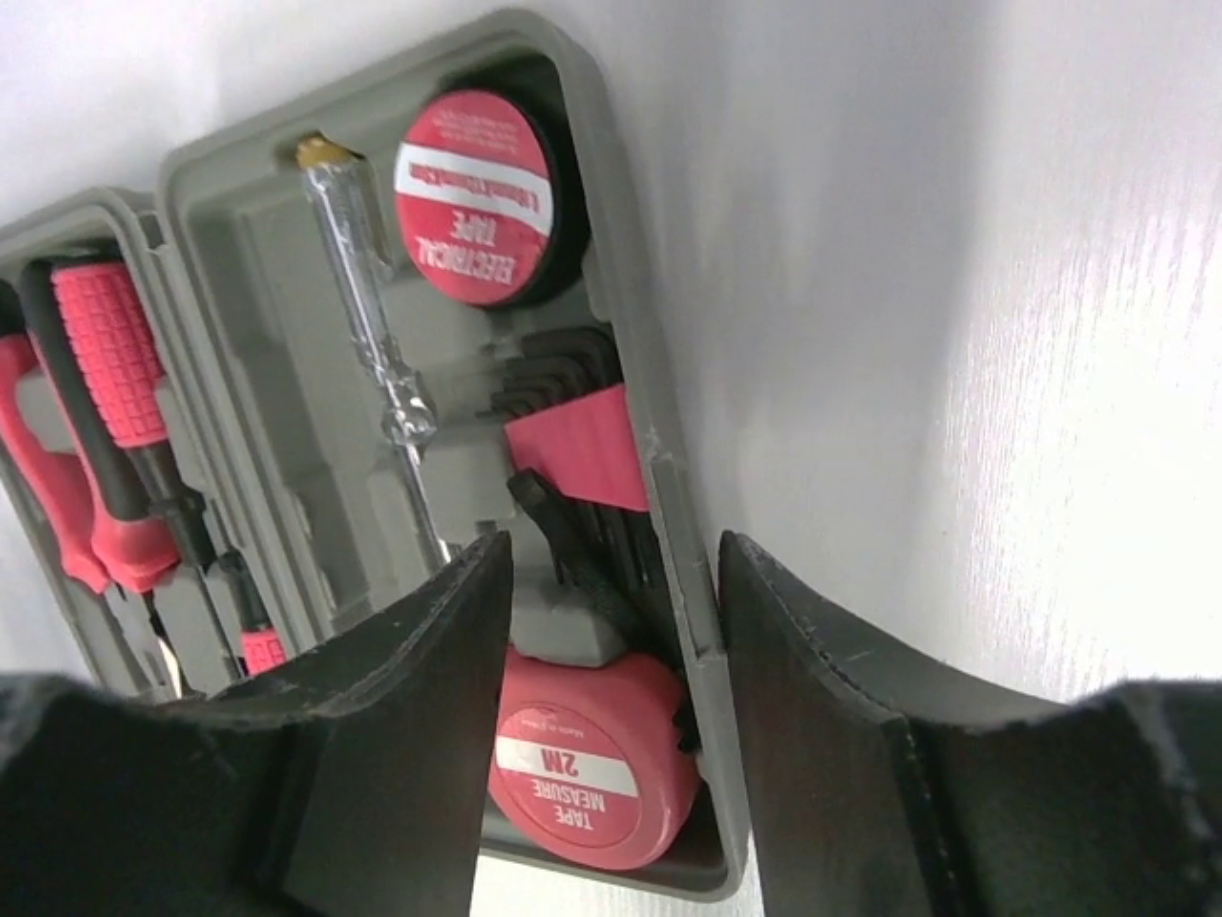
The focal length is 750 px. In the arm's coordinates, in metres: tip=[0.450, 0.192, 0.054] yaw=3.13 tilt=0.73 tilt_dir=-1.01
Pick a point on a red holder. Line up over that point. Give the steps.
Red holder: at (573, 451)
Where the gripper would land: (643, 522)
Offset right in the image ≈ -0.016 m
Offset up in the image ≈ 0.015 m
Image right, in the arm's axes = (cos(yaw), sin(yaw)) = (cos(3.13), sin(3.13)) = (-1.000, 0.012)
Image up, in the arm's axes = (-sin(yaw), cos(yaw)) = (-0.012, -1.000)
Move = offset right × image right + offset up × image up = -0.016 × (-1.000, 0.012) + 0.015 × (-0.012, -1.000) = (0.016, -0.015) m
Goal = tip + move = (0.450, 0.192) + (0.016, -0.015) = (0.466, 0.177) m
Distance to move = √(0.016² + (-0.015)²) = 0.022 m
Already lined up (within 0.02 m)? 0.022 ≥ 0.02, so no
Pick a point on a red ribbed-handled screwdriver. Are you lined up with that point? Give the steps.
Red ribbed-handled screwdriver: at (111, 316)
Where the gripper would land: (643, 522)
Offset right in the image ≈ -0.156 m
Offset up in the image ≈ 0.040 m
Image right, in the arm's axes = (cos(yaw), sin(yaw)) = (cos(3.13), sin(3.13)) = (-1.000, 0.012)
Image up, in the arm's axes = (-sin(yaw), cos(yaw)) = (-0.012, -1.000)
Move = offset right × image right + offset up × image up = -0.156 × (-1.000, 0.012) + 0.040 × (-0.012, -1.000) = (0.156, -0.042) m
Goal = tip + move = (0.450, 0.192) + (0.156, -0.042) = (0.606, 0.150) m
Distance to move = √(0.156² + (-0.042)²) = 0.162 m
Lined up (within 0.02 m)? 0.162 ≥ 0.02, so no
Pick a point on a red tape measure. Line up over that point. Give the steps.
Red tape measure: at (583, 757)
Where the gripper would land: (643, 522)
Offset right in the image ≈ -0.011 m
Offset up in the image ≈ -0.060 m
Image right, in the arm's axes = (cos(yaw), sin(yaw)) = (cos(3.13), sin(3.13)) = (-1.000, 0.012)
Image up, in the arm's axes = (-sin(yaw), cos(yaw)) = (-0.012, -1.000)
Move = offset right × image right + offset up × image up = -0.011 × (-1.000, 0.012) + (-0.060) × (-0.012, -1.000) = (0.012, 0.060) m
Goal = tip + move = (0.450, 0.192) + (0.012, 0.060) = (0.462, 0.252) m
Distance to move = √(0.012² + 0.060²) = 0.061 m
Already lined up (within 0.02 m)? 0.061 ≥ 0.02, so no
